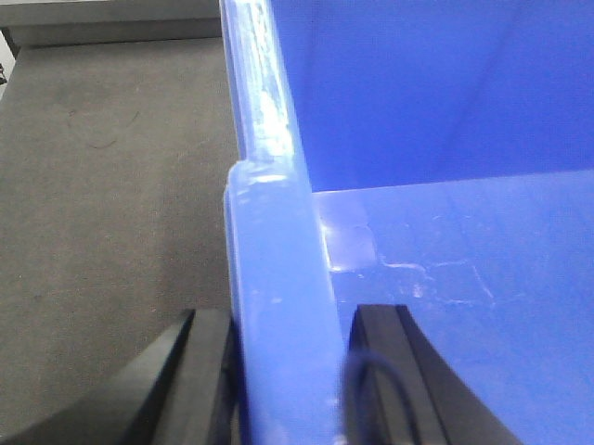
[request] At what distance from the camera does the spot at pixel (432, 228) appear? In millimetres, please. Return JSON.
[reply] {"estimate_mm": 322}
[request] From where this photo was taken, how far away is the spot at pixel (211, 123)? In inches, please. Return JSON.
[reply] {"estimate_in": 26.4}
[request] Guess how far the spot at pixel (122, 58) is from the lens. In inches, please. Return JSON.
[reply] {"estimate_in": 30.8}
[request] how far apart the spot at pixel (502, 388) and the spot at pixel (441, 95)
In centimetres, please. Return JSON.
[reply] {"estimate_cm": 17.5}
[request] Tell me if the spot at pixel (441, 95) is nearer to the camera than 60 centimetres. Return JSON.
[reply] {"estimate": true}
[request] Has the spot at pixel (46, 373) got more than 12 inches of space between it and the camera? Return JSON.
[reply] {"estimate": true}
